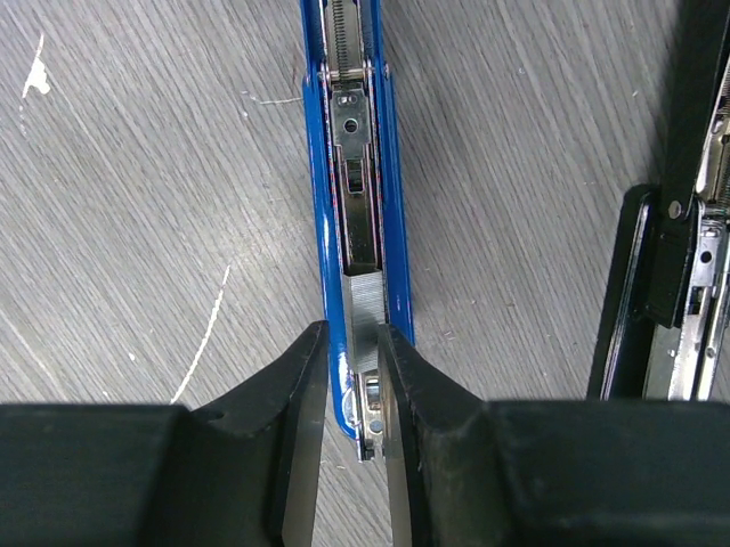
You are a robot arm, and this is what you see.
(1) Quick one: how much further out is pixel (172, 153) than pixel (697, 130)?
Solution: 25 mm
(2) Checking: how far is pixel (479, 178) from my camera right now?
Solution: 169 mm
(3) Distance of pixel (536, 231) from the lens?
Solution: 175 mm
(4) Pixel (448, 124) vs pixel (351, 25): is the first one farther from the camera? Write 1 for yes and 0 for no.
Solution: 1
